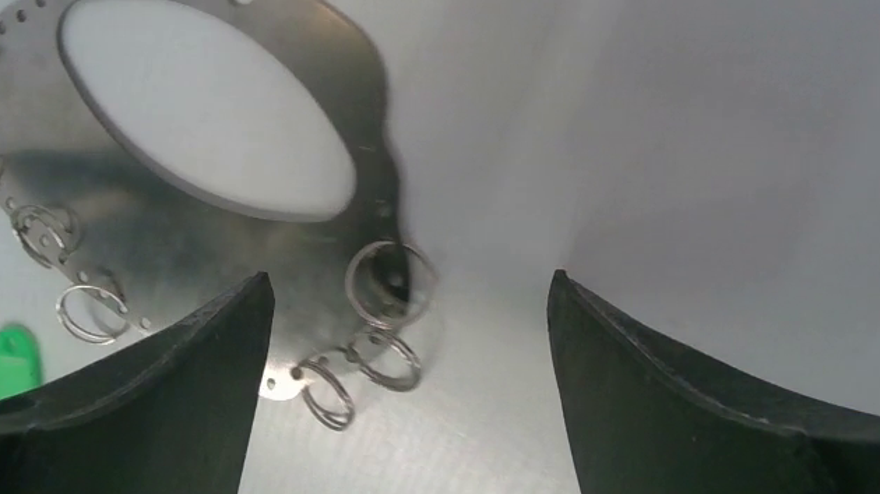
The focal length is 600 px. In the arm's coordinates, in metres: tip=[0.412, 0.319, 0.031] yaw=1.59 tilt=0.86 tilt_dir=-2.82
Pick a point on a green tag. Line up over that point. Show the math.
Green tag: pixel (16, 370)
Spot straight below the gripper: (430, 276)
Offset right in the image ≈ -0.155 m
Offset up in the image ≈ -0.043 m
Image right, in the arm's axes = (cos(yaw), sin(yaw)) = (cos(1.59), sin(1.59)) = (-0.019, 1.000)
Image up, in the arm's axes = (-sin(yaw), cos(yaw)) = (-1.000, -0.019)
Move = offset right × image right + offset up × image up = -0.155 × (-0.019, 1.000) + (-0.043) × (-1.000, -0.019) = (0.046, -0.154) m
Goal = tip + move = (0.412, 0.319) + (0.046, -0.154) = (0.458, 0.165) m
Length of the move = √(0.046² + (-0.154)²) = 0.161 m
Lined up before the move (within 0.02 m)? 0.161 ≥ 0.02, so no
